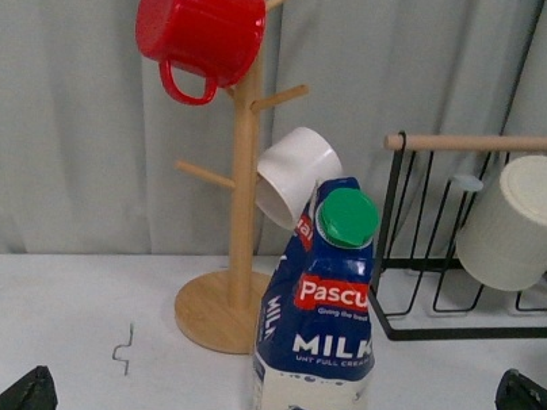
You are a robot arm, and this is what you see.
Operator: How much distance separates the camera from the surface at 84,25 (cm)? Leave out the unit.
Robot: 47.4
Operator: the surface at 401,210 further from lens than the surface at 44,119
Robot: Yep.
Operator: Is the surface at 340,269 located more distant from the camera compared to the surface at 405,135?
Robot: Nope.
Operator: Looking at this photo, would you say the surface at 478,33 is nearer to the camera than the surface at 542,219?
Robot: Nope.
